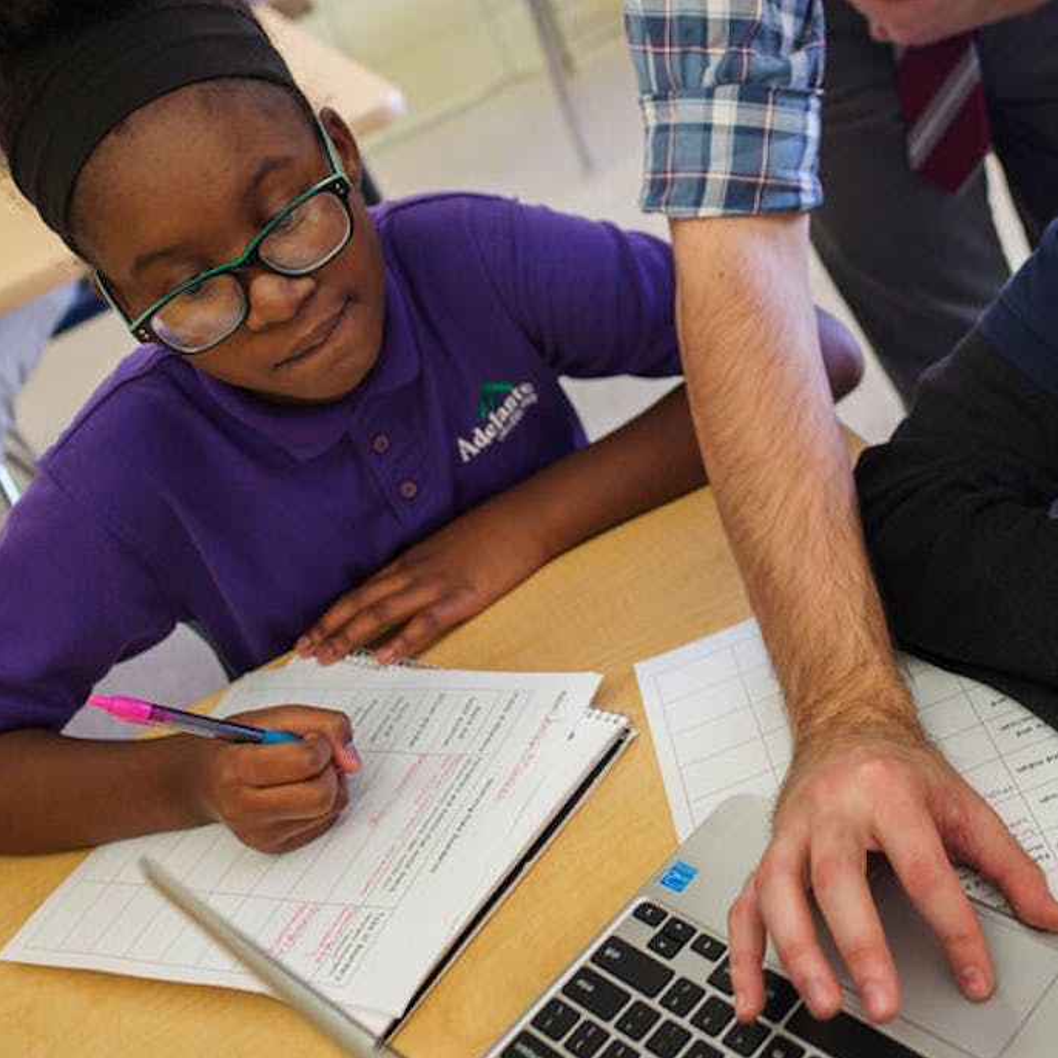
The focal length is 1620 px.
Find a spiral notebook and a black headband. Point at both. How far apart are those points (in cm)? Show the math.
Spiral notebook: pixel (381, 849), depth ≈ 74.1 cm
Black headband: pixel (116, 87), depth ≈ 85.2 cm
Gap across the image ≈ 39.7 cm
Depth gap = 85.2 − 74.1 = 11.1 cm
Distance = √(gap across the image² + depth gap²) = √(39.7² + 11.1²) = 41.2 cm
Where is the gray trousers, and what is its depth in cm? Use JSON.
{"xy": [1043, 168], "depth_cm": 130.7}
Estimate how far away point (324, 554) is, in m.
0.960
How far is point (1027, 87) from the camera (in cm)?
124.9
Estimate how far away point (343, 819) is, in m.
0.768
